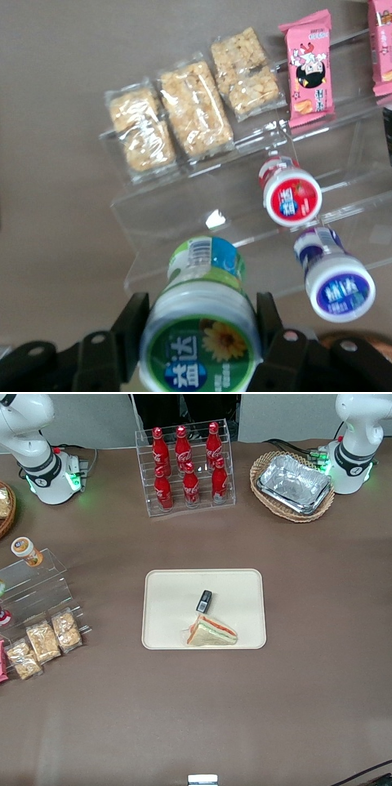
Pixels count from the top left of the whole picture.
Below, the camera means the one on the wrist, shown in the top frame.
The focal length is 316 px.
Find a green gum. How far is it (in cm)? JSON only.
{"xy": [199, 331], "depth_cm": 13.2}
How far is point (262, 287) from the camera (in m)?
0.413
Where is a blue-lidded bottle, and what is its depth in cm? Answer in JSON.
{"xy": [334, 274], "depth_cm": 25.8}
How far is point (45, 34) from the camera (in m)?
0.412
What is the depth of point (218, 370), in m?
0.136
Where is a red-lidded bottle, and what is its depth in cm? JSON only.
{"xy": [289, 190], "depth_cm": 30.0}
